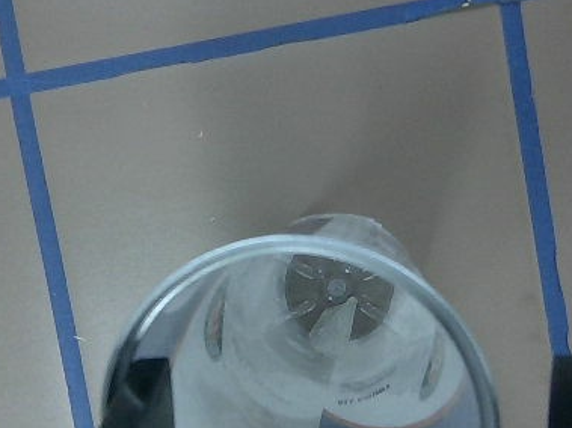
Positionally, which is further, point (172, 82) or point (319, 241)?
point (172, 82)

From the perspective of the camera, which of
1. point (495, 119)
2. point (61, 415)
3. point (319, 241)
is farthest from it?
point (61, 415)

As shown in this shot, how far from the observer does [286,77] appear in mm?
343

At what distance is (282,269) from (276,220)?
2.9 centimetres

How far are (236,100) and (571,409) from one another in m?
0.243

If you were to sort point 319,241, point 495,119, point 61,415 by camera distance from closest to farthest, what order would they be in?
point 319,241, point 495,119, point 61,415

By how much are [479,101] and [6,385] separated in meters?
0.273

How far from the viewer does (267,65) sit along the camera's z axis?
343mm

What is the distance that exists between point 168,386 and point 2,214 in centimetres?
24.3

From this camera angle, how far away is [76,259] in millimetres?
354

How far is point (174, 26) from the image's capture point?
346 millimetres

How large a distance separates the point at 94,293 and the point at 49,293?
0.023m

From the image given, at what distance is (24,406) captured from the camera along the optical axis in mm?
360

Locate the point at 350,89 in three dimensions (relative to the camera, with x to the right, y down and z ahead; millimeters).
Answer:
(31, -60, 341)

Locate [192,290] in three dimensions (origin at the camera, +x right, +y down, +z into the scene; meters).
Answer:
(-0.022, 0.018, 0.168)

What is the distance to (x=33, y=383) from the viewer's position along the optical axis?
14.12 inches

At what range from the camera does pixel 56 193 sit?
35.4 cm

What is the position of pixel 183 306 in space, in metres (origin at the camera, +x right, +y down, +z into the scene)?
(-0.024, 0.022, 0.165)

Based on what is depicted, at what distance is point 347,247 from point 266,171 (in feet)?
0.498

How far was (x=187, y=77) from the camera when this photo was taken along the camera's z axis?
34.7 cm

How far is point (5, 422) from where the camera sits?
1.183 ft
